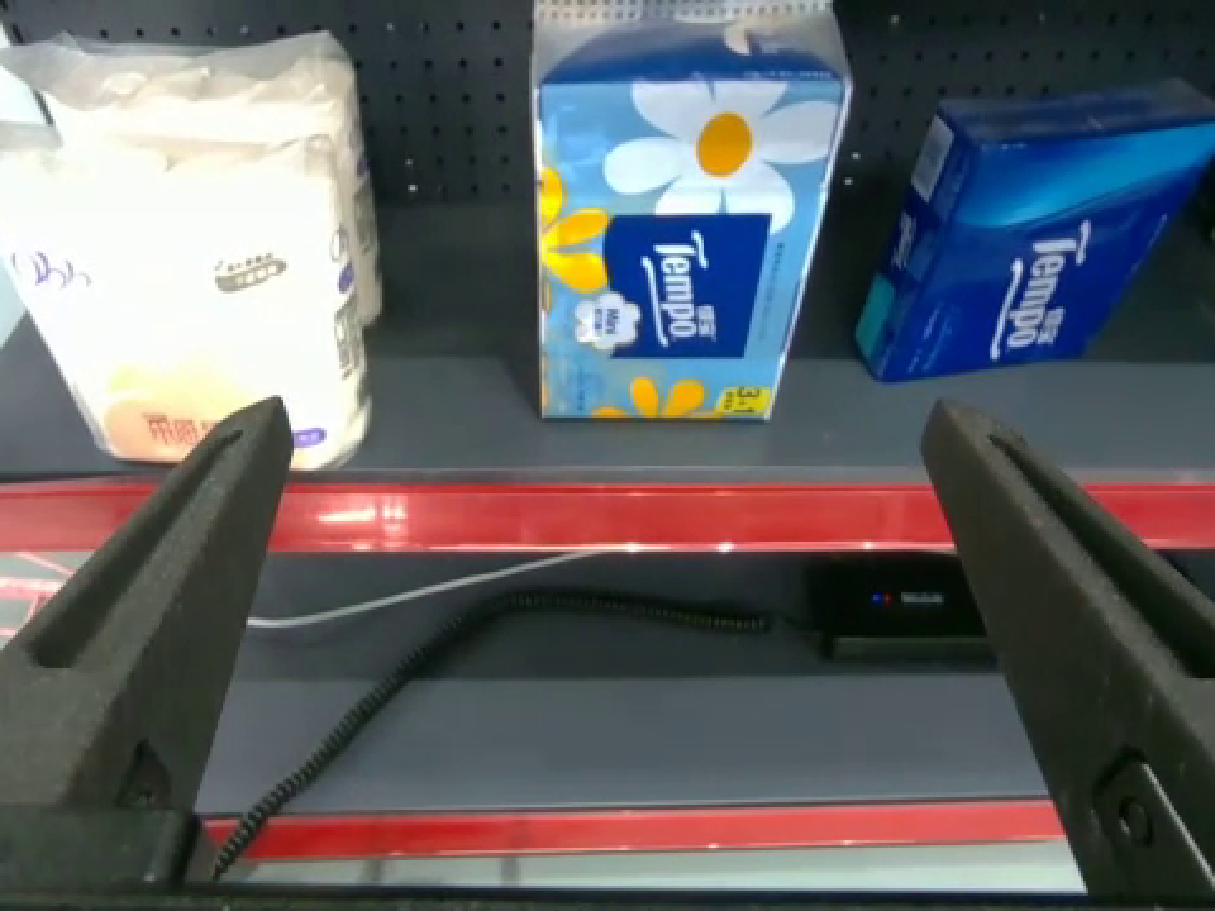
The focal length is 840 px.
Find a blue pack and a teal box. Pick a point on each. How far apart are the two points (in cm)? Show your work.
Blue pack: pixel (1056, 178), depth ≈ 42.2 cm
Teal box: pixel (689, 110), depth ≈ 35.6 cm
Difference across the image ≈ 19.6 cm
Depth difference = 42.2 - 35.6 = 6.6 cm
Total distance = √(difference across the image² + depth difference²) = √(19.6² + 6.6²) = 20.7 cm
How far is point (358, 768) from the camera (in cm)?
75.4
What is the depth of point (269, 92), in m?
0.43
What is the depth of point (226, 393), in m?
0.42
